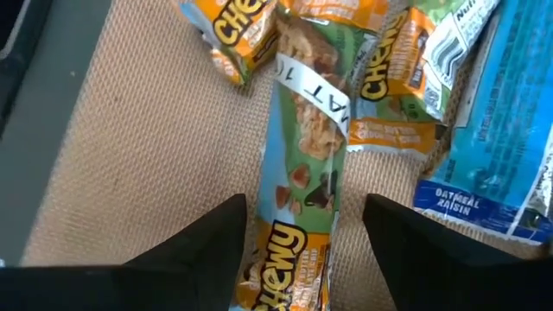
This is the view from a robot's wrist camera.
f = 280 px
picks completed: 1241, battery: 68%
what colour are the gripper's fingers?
black or dark grey
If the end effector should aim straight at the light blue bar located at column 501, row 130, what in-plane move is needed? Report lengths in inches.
Right: 2.5 inches, up: 1.3 inches.
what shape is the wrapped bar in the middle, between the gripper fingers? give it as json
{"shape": "long thin rectangle"}
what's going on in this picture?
a gripper with two dark fingers is over some wrapped snack bars lying on a tan woven surface.
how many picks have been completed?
1241 picks have been completed.
